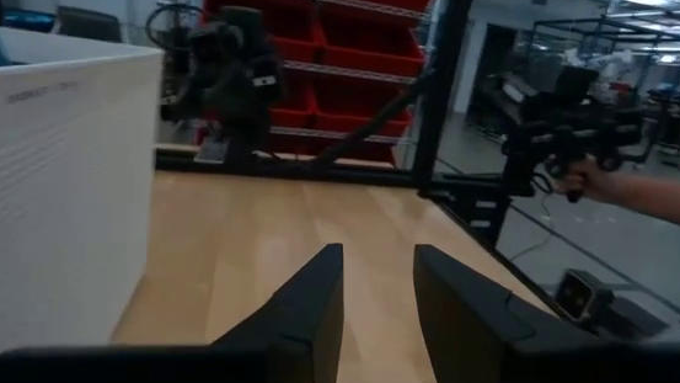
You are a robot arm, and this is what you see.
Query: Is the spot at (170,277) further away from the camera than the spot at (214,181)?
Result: no
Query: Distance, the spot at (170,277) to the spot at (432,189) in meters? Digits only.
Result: 0.569
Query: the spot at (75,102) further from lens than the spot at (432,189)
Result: no
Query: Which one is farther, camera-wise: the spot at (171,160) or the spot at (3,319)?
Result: spot at (171,160)
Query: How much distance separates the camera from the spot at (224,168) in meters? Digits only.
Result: 0.727
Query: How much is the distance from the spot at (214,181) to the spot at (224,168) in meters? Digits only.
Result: 0.051
